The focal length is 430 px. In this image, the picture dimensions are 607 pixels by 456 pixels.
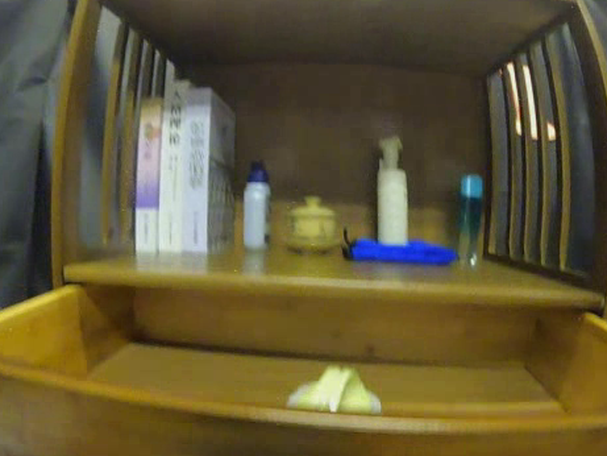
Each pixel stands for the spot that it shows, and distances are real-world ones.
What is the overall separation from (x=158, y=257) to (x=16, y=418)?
34.7cm

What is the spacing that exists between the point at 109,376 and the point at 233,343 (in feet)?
0.497

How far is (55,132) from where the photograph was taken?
14.15 inches

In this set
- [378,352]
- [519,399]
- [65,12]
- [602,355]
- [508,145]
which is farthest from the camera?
[65,12]

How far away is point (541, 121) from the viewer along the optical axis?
48.6cm

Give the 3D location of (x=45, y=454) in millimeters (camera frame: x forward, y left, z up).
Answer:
(146, 119, -116)

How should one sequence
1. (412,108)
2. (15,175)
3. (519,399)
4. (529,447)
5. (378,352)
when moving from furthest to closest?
(15,175), (412,108), (378,352), (519,399), (529,447)

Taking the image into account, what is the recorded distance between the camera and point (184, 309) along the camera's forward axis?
467 mm

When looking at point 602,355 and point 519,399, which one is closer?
point 602,355

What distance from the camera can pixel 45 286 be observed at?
3.085 ft

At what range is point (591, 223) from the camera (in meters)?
0.402

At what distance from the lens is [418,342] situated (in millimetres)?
455

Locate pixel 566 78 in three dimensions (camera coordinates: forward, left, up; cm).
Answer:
(45.2, -34.6, 24.1)

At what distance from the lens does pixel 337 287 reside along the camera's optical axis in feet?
1.175

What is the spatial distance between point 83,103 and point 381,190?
1.377ft

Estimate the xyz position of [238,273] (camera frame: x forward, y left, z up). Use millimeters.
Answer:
(388, 59, -47)

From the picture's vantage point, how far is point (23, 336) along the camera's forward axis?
283 mm

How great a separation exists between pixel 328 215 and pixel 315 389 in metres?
0.328

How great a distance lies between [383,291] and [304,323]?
0.458ft

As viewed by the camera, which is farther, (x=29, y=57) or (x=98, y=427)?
(x=29, y=57)

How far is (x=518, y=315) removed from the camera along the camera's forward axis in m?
0.438

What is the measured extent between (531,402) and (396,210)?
0.355 metres
